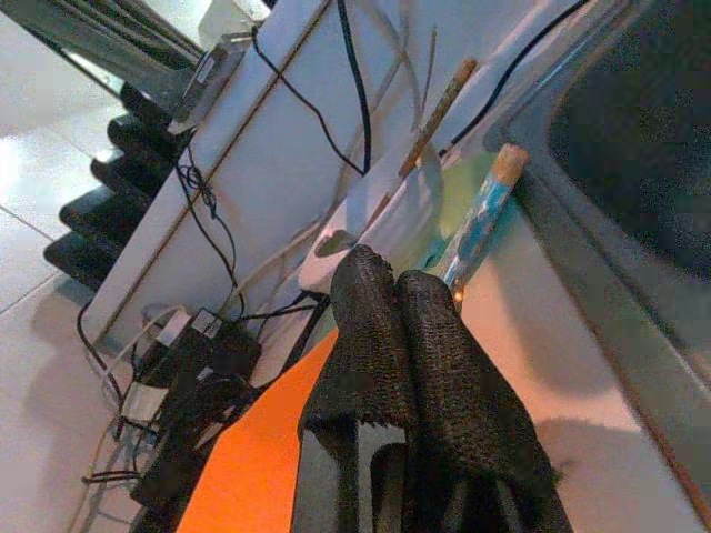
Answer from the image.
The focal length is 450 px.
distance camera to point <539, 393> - 18.1cm
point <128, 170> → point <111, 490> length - 43.4cm
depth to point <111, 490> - 59.8cm
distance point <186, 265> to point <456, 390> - 60.9cm
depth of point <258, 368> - 57.5cm
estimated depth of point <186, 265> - 61.5cm
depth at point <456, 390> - 6.2cm
